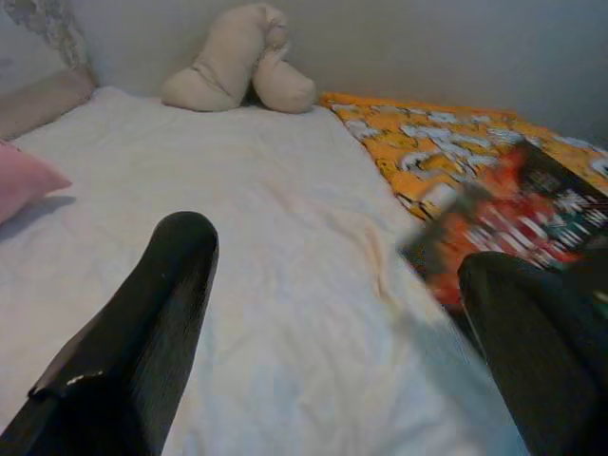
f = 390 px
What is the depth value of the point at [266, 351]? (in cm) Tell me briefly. The range from the camera to the point at [266, 351] is 36.2 cm.
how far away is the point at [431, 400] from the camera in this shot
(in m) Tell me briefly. In this image, the depth of the point at [431, 400] is roughly 0.338 m.
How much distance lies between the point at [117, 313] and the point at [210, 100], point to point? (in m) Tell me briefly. The straight-line distance between the point at [117, 313] and the point at [210, 100] is 1.179 m.
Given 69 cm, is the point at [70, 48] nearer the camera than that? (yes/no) No
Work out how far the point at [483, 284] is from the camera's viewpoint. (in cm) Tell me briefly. Measured from the camera, the point at [483, 284] is 9.1 cm away.
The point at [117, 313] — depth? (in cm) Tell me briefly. From the lens, the point at [117, 313] is about 6.2 cm away.
